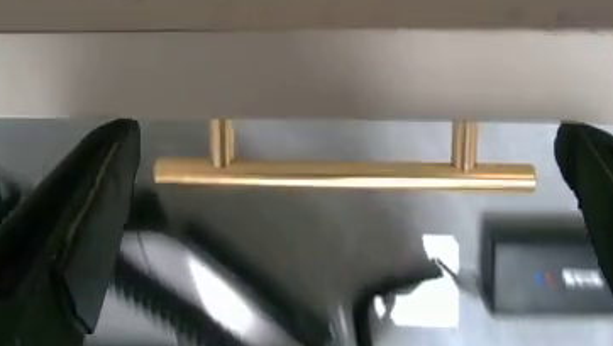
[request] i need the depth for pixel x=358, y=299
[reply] 748 mm.
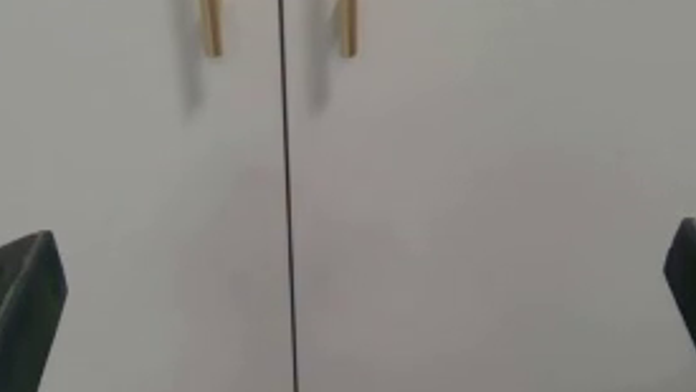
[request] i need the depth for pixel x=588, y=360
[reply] 672 mm.
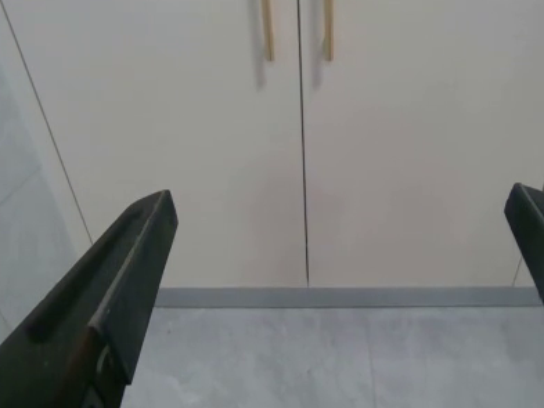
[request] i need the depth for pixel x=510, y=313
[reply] 938 mm.
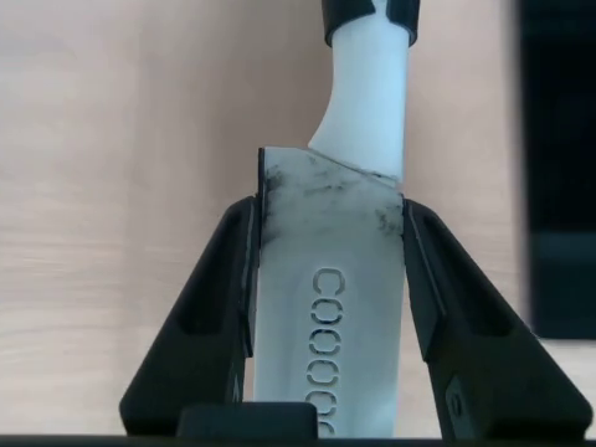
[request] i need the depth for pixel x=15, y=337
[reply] 222 mm.
